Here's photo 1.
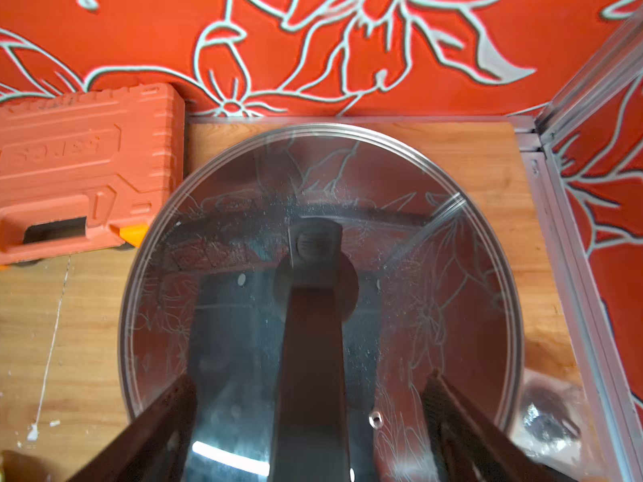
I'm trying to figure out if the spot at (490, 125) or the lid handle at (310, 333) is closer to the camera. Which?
the lid handle at (310, 333)
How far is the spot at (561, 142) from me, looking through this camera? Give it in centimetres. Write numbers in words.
forty centimetres
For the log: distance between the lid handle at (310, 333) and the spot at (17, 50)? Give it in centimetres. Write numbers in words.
forty-nine centimetres
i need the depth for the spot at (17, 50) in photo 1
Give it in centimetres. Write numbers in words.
thirty-two centimetres
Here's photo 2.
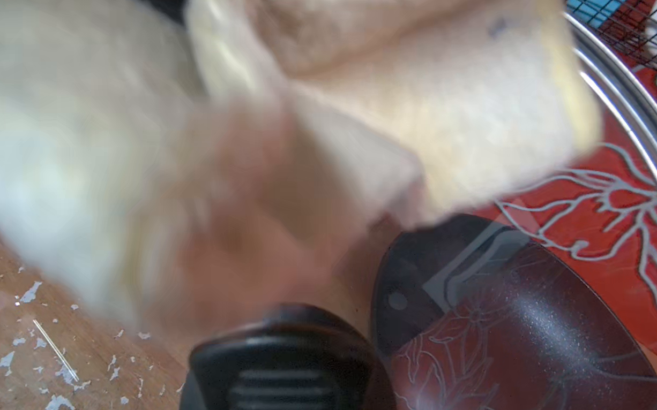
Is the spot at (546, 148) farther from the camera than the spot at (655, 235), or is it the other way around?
the spot at (655, 235)
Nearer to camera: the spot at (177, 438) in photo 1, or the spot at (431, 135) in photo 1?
the spot at (177, 438) in photo 1
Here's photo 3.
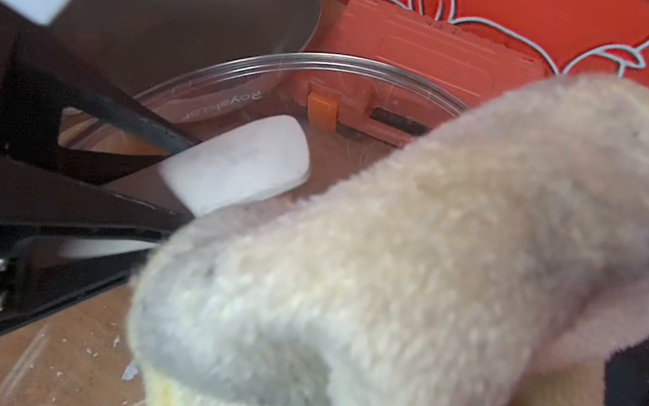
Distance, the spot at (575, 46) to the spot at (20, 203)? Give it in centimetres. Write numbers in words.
fifty-five centimetres
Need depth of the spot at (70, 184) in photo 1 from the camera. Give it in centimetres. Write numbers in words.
twenty-nine centimetres
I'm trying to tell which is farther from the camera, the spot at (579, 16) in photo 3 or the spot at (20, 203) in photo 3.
the spot at (579, 16) in photo 3
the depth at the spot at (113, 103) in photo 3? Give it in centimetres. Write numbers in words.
eighteen centimetres
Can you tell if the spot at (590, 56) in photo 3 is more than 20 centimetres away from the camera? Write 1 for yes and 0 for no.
1
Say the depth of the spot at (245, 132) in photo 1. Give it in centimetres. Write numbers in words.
thirty-eight centimetres
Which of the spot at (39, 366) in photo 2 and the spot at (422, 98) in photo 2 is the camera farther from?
the spot at (39, 366) in photo 2
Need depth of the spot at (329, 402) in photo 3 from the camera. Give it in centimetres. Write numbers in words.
nine centimetres
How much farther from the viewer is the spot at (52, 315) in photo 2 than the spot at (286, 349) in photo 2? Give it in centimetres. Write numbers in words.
twenty-one centimetres
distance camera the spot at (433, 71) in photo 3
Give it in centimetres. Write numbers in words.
forty-eight centimetres
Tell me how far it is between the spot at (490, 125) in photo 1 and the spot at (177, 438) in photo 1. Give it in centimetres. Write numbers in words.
forty-five centimetres
